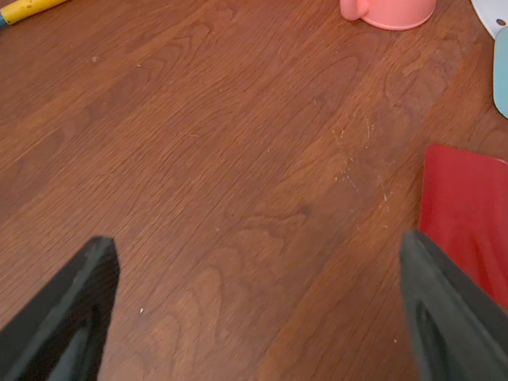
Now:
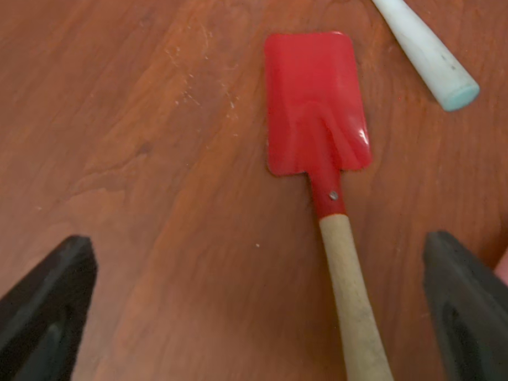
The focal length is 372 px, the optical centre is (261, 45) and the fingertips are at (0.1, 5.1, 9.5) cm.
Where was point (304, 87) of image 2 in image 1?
[460, 204]
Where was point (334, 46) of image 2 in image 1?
[496, 173]
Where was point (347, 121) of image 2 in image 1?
[504, 253]
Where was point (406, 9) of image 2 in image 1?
out of view
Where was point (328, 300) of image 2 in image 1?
out of view
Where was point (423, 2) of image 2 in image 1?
out of view
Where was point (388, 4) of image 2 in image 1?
out of view
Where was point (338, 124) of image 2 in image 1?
[493, 253]
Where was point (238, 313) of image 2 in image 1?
out of view
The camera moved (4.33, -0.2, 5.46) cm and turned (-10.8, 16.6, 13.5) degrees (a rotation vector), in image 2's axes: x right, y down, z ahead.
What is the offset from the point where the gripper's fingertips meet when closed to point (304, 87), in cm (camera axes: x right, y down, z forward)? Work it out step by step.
Match in image 1: (460, 204)
Lens distortion: small
Without the rotation = (460, 204) rotated by (10.8, -16.6, -13.5) degrees = (350, 84)
Disparity in x = 350 - 304 = 46 px
Pixels from centre = 350 - 261 = 89 px
Depth = (focal length · move right - pixels from centre · move ahead) / disparity = (372 · 4.33 - 89 · 5.46) / 46 = (1610.76 - 485.94) / 46 = 1124.82 / 46 = 24.5 cm
Right of the camera ≈ 2.8 cm
Down from the camera ≈ 2.5 cm
From the fingertips = (right, down, depth) - fingertips = (2.8, 2.5, 24.5) - (0.1, 5.1, 9.5) = (2.7, -2.6, 15.0) cm
Would closing now pinch that exact spot? no
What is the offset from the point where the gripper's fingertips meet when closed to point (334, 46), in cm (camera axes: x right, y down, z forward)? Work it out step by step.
Match in image 1: (496, 173)
Lens distortion: small
Without the rotation = (496, 173) rotated by (10.8, -16.6, -13.5) degrees = (373, 51)
Disparity in x = 373 - 334 = 39 px
Pixels from centre = 373 - 261 = 112 px
Depth = (focal length · move right - pixels from centre · move ahead) / disparity = (372 · 4.33 - 112 · 5.46) / 39 = (1610.76 - 611.52) / 39 = 999.24 / 39 = 25.6 cm
Right of the camera = (x - centre x) · depth / focal length = (334 - 261) · 25.6 / 372 = 5.0 cm
Down from the camera = (y - centre y) · depth / focal length = (46 - 45) · 25.6 / 372 = 0.1 cm
From the fingertips = (right, down, depth) - fingertips = (5.0, 0.1, 25.6) - (0.1, 5.1, 9.5) = (4.9, -5.0, 16.1) cm
Would closing now pinch that exact spot? no
